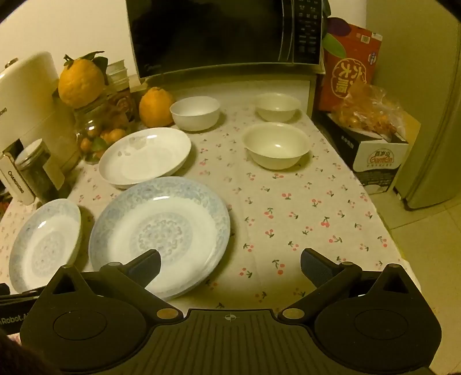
Operator: Along the horizontal axis of the image, is the white bowl at (274,145) left or right of the jar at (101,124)?
Robot: right
Operator: To put the jar where the microwave at (175,35) is, should it go right or left in the photo?
Robot: right
Operator: In the image, should the microwave at (175,35) move up or down to reach the plain white plate at (147,154)?
Robot: down
Operator: The plain white plate at (147,154) is fixed in place; which horizontal direction should the white bowl at (274,145) be shifted to reach it?
Robot: left
Operator: In this gripper camera view, is the white bowl at (274,145) too wide to fit between fingers that open to 0.26 m?
Robot: no
Operator: Relative to the photo, should the jar be pushed down or up so it arrives at the microwave at (175,35)?
Robot: up
Operator: Hey, in this wrist-cam shot, is the microwave at (175,35) down or up from the white bowl at (274,145)?
Robot: up
